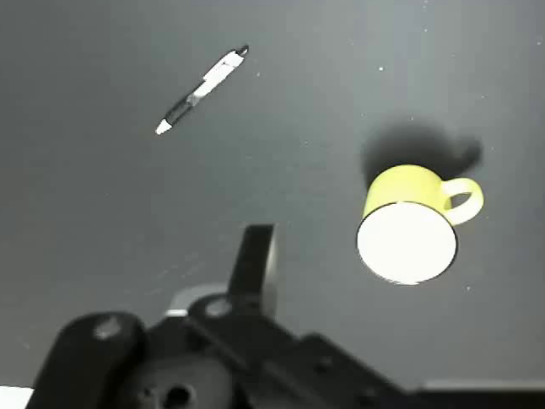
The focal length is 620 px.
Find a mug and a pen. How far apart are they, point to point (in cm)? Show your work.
Mug: pixel (407, 239), depth ≈ 57.5 cm
Pen: pixel (230, 61), depth ≈ 60.7 cm
Gap across the image ≈ 24.1 cm
Depth gap = 60.7 - 57.5 = 3.2 cm
Straight-line distance = √(gap across the image² + depth gap²) = √(24.1² + 3.2²) = 24.3 cm
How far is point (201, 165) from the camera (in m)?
0.675
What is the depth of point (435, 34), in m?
0.568
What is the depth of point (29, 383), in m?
0.902
